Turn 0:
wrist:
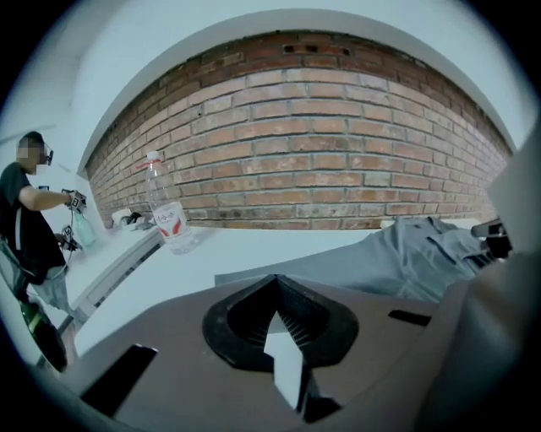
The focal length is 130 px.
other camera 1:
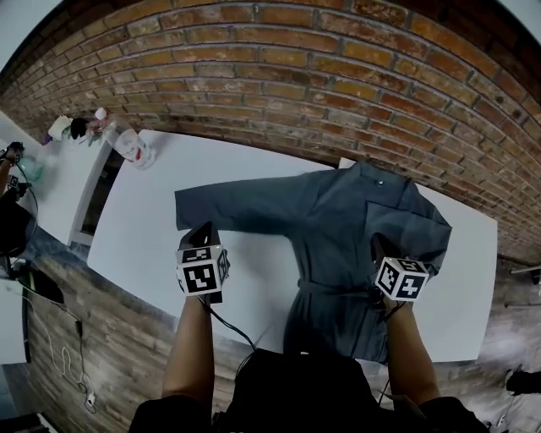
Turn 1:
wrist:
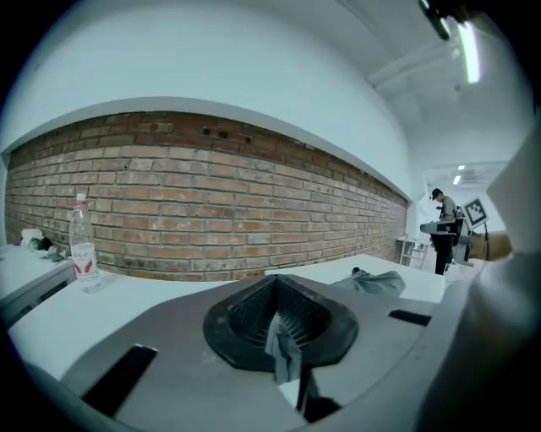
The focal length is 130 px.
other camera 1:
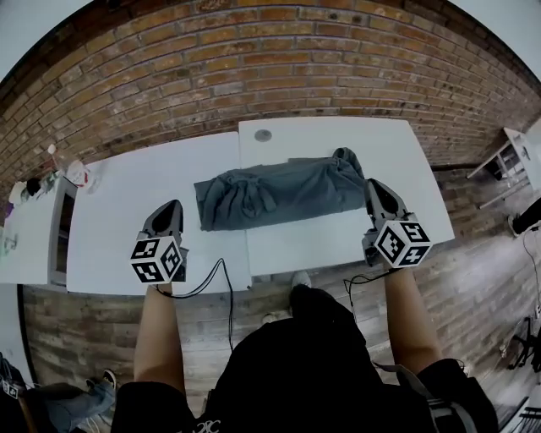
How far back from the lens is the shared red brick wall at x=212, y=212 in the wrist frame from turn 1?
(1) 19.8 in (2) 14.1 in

1

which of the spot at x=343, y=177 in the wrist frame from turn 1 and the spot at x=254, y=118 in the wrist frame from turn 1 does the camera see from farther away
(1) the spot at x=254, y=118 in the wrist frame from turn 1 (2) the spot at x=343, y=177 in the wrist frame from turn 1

2

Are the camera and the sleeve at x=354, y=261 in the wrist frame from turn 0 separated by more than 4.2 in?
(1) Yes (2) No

1

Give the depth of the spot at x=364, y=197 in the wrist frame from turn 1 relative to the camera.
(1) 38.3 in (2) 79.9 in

1

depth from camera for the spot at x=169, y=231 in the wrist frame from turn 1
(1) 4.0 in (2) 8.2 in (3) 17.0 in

3

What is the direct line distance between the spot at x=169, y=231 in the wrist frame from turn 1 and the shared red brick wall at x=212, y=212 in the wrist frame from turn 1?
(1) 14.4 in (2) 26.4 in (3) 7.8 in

3

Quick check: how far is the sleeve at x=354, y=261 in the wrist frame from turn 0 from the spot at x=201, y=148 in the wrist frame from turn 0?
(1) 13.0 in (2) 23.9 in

2

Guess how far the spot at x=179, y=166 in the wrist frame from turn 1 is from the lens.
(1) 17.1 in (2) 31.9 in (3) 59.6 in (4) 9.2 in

1

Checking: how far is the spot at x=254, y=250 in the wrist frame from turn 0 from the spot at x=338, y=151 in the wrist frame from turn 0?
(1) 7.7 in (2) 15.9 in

2

